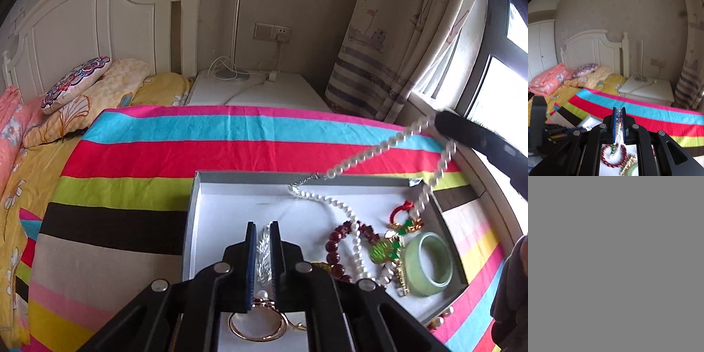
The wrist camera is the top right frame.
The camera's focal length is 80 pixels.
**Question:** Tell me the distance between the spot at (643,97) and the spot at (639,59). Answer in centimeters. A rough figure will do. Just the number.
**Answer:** 50

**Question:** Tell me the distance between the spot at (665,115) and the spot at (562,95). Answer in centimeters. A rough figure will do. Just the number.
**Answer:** 94

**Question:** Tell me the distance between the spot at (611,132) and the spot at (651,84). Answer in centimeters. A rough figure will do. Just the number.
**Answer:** 86

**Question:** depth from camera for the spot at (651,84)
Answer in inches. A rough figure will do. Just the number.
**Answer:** 33

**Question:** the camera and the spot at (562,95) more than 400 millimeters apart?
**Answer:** Yes.

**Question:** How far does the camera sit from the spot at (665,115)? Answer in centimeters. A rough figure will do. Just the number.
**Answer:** 29

